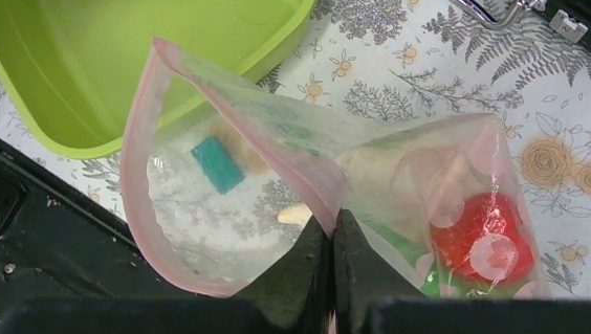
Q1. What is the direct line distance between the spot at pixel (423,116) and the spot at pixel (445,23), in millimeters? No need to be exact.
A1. 91

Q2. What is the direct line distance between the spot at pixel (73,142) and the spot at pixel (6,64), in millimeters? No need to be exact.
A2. 94

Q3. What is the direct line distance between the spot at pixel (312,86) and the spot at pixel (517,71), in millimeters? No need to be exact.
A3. 184

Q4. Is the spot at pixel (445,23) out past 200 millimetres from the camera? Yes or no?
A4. Yes.

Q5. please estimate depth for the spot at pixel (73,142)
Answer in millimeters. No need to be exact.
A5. 394

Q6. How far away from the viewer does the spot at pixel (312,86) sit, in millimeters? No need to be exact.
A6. 424

